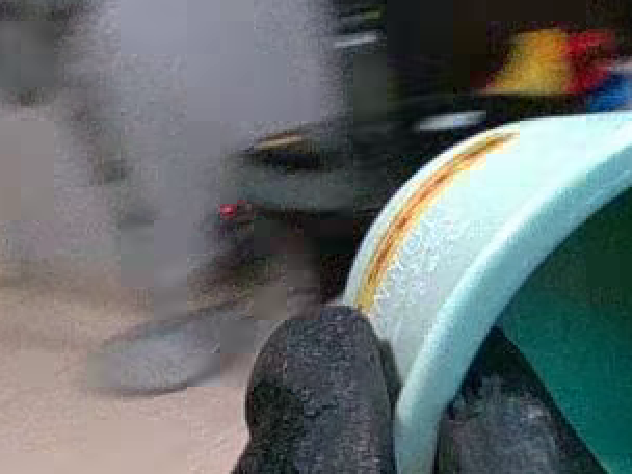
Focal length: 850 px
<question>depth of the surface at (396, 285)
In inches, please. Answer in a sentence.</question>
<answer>I'd say 3.4 inches.</answer>
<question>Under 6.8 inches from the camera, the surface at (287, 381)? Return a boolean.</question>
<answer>True</answer>
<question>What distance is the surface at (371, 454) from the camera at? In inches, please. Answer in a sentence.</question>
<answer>The depth is 2.5 inches.</answer>
